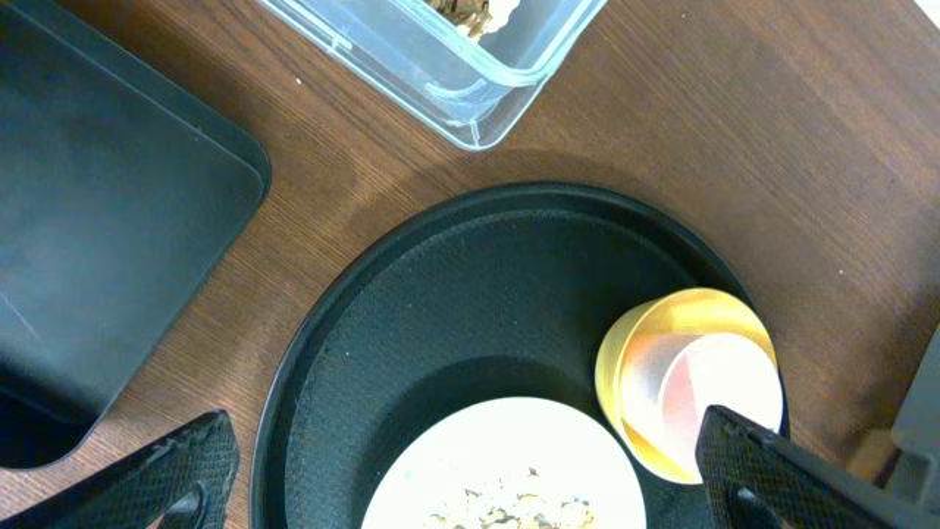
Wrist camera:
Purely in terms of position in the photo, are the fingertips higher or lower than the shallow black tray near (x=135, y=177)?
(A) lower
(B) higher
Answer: A
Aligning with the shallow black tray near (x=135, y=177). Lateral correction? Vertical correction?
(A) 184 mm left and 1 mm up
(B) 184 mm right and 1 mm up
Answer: A
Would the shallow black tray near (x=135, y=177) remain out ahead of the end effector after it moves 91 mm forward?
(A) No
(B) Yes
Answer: B
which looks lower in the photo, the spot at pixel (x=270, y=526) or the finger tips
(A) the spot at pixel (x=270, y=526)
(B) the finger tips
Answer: A
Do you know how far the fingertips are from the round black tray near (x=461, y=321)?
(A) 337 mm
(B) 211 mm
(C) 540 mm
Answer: B
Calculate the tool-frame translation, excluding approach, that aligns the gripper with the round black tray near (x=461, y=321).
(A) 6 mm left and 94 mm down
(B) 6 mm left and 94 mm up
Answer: A
